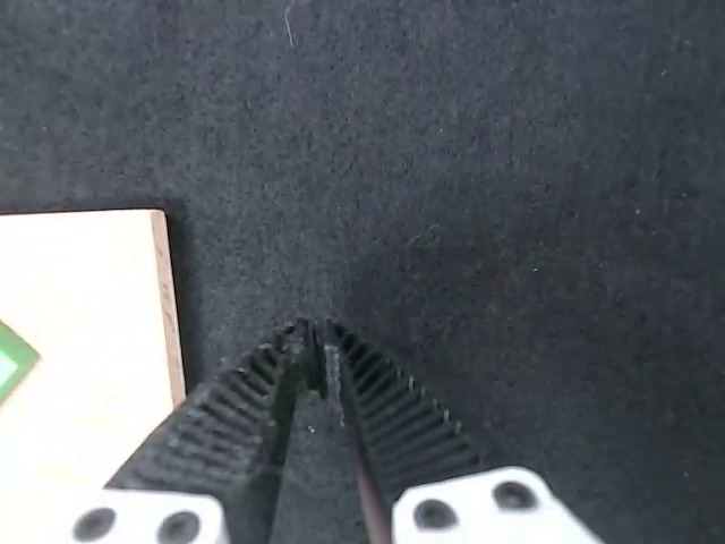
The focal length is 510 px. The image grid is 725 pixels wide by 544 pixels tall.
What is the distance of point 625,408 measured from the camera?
13.7 cm

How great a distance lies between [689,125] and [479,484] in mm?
102

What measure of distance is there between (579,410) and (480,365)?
0.095ft

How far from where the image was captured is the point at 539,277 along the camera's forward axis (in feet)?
0.433

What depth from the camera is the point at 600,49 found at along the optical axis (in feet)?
0.402

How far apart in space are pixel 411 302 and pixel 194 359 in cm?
6.1

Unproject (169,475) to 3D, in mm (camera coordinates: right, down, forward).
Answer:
(-30, 34, 82)

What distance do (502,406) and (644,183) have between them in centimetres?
6.7

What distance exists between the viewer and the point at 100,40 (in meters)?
0.127

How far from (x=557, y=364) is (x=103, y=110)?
13.3 centimetres

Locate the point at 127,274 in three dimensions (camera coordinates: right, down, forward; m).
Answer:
(-0.059, 0.003, 0.134)

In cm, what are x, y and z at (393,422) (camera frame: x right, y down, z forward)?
(0.7, 2.9, 9.5)

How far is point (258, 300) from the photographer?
0.136 metres

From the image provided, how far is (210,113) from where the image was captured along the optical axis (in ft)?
0.422

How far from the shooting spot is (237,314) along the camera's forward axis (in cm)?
13.7

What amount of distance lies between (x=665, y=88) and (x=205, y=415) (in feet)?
0.415

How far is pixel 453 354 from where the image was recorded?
0.136m

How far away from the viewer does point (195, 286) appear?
13.7 centimetres
